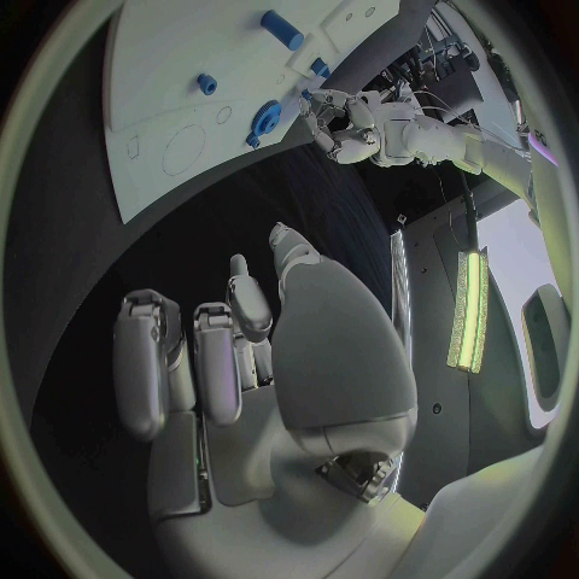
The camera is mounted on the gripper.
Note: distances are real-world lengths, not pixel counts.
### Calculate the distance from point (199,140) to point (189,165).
~3.8 centimetres.

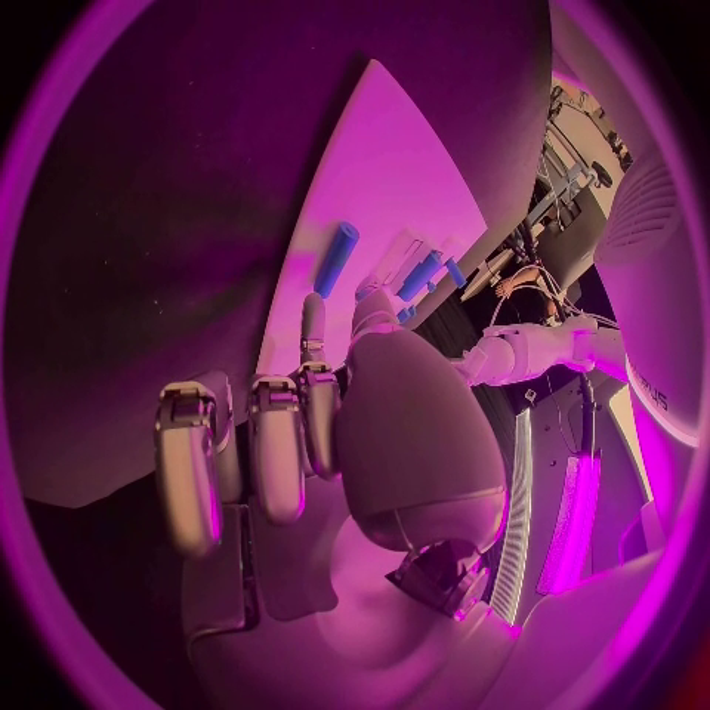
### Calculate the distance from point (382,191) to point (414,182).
~3.2 centimetres.

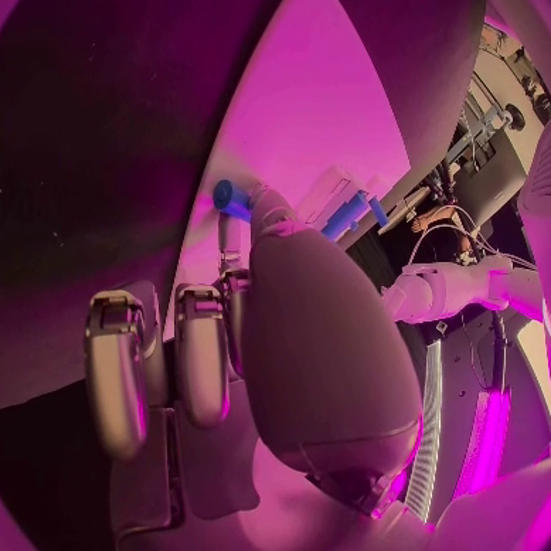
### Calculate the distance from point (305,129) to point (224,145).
~5.1 centimetres.

